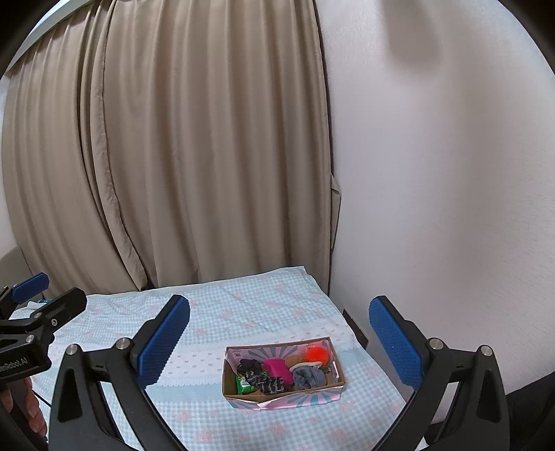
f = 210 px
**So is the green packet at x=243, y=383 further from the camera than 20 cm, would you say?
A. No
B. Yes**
B.

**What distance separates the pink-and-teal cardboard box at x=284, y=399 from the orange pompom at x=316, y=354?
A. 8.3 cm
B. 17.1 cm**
B.

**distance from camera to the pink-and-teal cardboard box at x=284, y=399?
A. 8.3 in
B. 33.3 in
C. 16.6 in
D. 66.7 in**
C.

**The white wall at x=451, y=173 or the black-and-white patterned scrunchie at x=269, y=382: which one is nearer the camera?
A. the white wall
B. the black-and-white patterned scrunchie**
A.

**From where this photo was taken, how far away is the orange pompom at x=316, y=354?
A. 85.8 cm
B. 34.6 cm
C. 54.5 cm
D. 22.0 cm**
C.

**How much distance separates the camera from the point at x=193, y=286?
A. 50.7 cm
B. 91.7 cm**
B.

